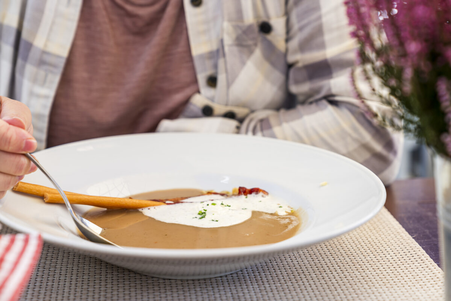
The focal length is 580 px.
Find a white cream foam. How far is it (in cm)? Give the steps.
Position in the image: (217, 209)
Endpoints: (139, 209), (291, 208)
Apparent span = √((291 - 139)² + (209 - 208)²) = 152 px
Real span ≈ 11.5 cm
Distance = focal length × real span / apparent span = 580 × 11.5 / 152 = 43.9 cm
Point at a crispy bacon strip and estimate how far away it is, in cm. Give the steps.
Position in the image: (239, 192)
Endpoints: (149, 199), (267, 192)
Apparent span = √((267 - 149)² + (199 - 192)²) = 118 px
Real span ≈ 9.6 cm
Distance = focal length × real span / apparent span = 580 × 9.6 / 118 = 47.2 cm
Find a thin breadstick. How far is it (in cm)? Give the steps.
Position in the image: (100, 201)
Endpoints: (43, 197), (165, 204)
Apparent span = √((165 - 43)² + (204 - 197)²) = 122 px
Real span ≈ 9.2 cm
Distance = focal length × real span / apparent span = 580 × 9.2 / 122 = 43.7 cm
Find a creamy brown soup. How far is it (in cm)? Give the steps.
Position in the image: (186, 234)
Endpoints: (83, 216), (296, 230)
Apparent span = √((296 - 83)² + (230 - 216)²) = 213 px
Real span ≈ 14.8 cm
Distance = focal length × real span / apparent span = 580 × 14.8 / 213 = 40.3 cm
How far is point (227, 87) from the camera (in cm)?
64.4
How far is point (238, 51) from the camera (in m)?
0.643
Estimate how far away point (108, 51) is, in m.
0.658
